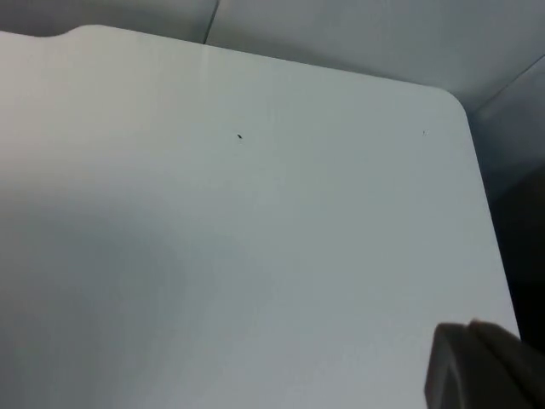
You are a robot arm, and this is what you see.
Assess if the surface at column 17, row 378 is at a larger distance from the camera than the surface at column 421, row 109. Answer yes or no. no
Assess if the surface at column 102, row 216 is at a larger distance from the camera than the surface at column 414, row 123. Answer yes or no. no
Assess if the surface at column 513, row 184 is at a larger distance from the camera than the surface at column 241, row 53. Answer yes or no. yes
What's the camera depth reading for the surface at column 224, row 88? In m, please. approximately 0.585m
